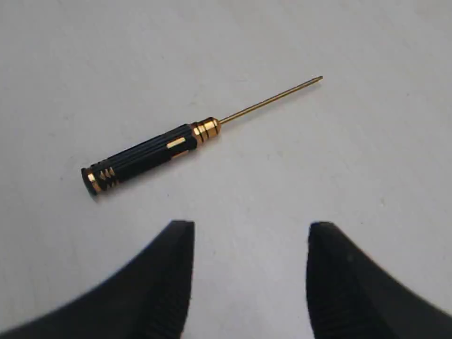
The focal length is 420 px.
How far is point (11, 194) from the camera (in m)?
0.250
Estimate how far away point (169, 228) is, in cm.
10.9
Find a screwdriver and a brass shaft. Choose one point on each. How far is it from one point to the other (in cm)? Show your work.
Screwdriver: at (148, 154), depth ≈ 24.8 cm
Brass shaft: at (313, 80), depth ≈ 29.3 cm
Difference in the image plane ≈ 11.7 cm
Depth difference = 29.3 - 24.8 = 4.5 cm
Straight-line distance = √(difference in the image plane² + depth difference²) = √(11.7² + 4.5²) = 12.5 cm
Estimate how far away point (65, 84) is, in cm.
28.8
